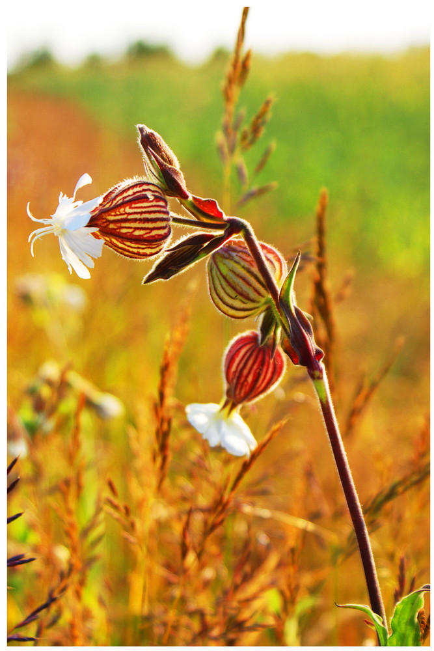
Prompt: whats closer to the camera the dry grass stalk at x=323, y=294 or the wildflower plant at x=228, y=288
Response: wildflower plant

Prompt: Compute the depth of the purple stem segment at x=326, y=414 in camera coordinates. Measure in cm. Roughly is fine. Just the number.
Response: 16

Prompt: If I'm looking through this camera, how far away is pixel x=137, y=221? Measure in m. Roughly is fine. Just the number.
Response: 0.17

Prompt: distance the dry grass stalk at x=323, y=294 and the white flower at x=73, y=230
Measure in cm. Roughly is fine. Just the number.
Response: 9

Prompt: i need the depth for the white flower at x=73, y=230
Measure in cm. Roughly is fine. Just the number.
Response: 16

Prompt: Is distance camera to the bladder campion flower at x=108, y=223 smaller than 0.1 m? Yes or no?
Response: No.

